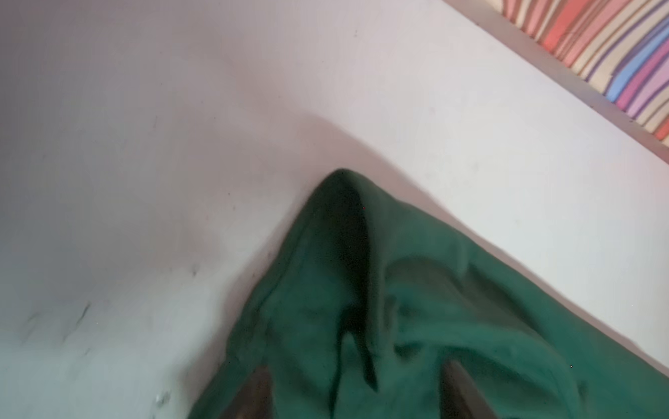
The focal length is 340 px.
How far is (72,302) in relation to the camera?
0.111 metres

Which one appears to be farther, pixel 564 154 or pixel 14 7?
pixel 564 154

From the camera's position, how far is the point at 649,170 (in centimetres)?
28.3

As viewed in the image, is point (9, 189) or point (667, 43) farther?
point (667, 43)

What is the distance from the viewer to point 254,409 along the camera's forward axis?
8.1cm

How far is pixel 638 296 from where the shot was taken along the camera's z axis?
268mm

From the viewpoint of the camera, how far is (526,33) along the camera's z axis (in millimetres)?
240

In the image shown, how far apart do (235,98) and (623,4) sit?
25.0 cm

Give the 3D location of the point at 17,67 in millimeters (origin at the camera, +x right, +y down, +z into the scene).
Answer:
(-95, -40, 105)

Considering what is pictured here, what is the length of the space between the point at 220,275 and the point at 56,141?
0.065 m

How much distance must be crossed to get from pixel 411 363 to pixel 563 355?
0.398ft

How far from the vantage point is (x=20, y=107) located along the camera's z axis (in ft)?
0.346

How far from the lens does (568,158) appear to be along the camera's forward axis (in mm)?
231

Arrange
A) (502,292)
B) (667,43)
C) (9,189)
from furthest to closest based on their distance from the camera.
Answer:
(667,43)
(502,292)
(9,189)

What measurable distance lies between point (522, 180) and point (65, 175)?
0.227 metres

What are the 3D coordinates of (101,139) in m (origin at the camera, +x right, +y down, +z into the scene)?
(-0.076, -0.022, 0.114)

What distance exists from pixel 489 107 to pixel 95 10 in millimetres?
192

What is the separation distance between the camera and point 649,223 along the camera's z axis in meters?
0.280

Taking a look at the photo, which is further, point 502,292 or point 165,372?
point 502,292

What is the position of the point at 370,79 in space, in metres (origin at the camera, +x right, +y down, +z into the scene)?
(0.018, -0.059, 0.161)

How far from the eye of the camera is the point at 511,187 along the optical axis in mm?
203

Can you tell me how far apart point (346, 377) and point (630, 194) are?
0.929 ft

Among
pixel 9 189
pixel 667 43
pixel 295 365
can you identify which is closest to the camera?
pixel 9 189
